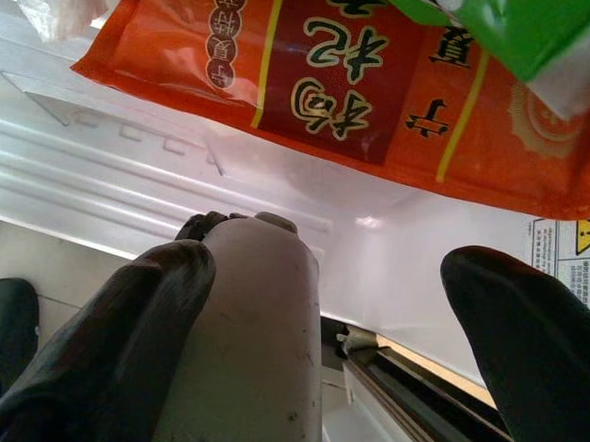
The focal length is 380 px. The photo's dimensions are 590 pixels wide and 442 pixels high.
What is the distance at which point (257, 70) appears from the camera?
131 millimetres

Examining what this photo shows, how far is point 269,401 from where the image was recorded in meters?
0.093

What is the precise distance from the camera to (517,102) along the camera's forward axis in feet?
0.423

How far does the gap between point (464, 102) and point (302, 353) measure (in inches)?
3.96

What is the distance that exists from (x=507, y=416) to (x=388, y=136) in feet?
0.305

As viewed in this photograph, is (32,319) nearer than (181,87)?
No

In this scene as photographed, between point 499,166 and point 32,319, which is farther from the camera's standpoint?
point 32,319

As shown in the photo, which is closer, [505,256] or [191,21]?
[505,256]

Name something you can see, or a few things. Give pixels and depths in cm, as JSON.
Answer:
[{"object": "pale cylinder", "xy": [248, 324], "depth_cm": 10.9}, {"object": "orange packet", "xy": [333, 90], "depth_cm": 13.3}]

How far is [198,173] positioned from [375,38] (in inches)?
12.82

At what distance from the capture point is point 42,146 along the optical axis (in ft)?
1.353

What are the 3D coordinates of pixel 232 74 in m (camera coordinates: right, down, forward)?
(-0.022, -0.052, 0.134)

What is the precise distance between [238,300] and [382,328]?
30.1 cm

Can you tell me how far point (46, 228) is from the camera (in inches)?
16.04

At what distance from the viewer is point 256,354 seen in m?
0.102

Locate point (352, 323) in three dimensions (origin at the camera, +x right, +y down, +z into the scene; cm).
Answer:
(6.4, 11.4, 42.3)

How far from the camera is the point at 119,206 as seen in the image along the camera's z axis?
0.417 m

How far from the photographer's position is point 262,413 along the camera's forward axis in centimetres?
8.9
